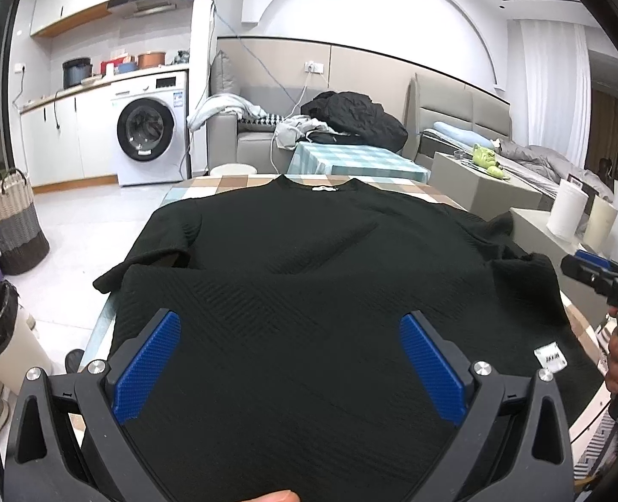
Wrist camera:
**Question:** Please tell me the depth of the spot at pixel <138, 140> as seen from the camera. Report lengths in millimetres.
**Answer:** 1979 mm.

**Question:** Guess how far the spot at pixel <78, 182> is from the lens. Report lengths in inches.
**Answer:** 78.9 in.

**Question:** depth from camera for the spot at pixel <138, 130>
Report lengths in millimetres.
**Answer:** 1951 mm.

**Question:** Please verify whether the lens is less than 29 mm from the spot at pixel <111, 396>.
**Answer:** No.

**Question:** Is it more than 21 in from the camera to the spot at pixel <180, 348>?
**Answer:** No.

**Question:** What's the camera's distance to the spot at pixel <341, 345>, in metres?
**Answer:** 0.250 m.

